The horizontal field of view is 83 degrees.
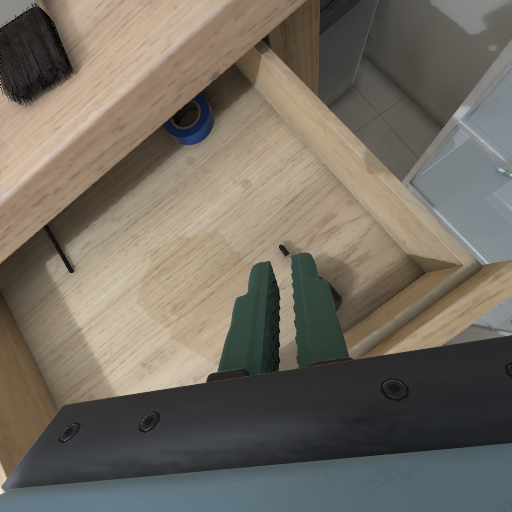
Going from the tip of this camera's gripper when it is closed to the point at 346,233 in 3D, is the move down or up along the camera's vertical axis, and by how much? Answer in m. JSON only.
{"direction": "up", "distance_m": 0.034}

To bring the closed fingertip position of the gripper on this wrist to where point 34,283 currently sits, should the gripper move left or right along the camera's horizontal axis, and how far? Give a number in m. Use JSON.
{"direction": "left", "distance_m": 0.317}

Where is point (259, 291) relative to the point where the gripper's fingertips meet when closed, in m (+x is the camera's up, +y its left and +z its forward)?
(-0.006, 0.014, -0.029)

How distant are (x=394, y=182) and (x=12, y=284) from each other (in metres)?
0.490

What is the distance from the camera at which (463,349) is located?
56mm

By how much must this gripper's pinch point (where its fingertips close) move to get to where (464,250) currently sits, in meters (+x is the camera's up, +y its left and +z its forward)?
(0.014, -0.147, 0.073)

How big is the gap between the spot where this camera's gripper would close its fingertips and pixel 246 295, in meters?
0.036

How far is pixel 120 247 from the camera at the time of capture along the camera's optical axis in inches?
14.79

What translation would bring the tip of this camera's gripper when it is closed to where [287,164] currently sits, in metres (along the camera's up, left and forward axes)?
(0.119, -0.022, 0.194)

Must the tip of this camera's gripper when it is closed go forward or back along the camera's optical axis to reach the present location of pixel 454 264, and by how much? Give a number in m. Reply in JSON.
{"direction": "forward", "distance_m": 0.085}

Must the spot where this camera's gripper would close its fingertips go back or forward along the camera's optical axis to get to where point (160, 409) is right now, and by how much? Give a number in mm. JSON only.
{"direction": "back", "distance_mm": 87}

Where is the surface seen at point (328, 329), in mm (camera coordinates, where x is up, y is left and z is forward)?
(-23, -22, 90)

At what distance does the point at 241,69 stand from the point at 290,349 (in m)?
0.349

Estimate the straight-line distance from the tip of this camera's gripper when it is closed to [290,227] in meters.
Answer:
0.190

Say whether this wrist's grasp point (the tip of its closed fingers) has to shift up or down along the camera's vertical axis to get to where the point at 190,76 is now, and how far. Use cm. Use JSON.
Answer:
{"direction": "up", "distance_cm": 15.5}

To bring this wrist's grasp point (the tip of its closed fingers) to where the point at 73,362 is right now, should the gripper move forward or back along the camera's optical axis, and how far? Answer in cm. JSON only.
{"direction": "forward", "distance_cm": 21.5}

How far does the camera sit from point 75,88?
0.721 ft

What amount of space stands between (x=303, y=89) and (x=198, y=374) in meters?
0.318

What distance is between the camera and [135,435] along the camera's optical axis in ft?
0.198

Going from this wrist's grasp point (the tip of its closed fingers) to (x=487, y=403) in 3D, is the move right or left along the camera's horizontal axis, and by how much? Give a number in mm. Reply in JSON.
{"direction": "right", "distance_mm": 22}
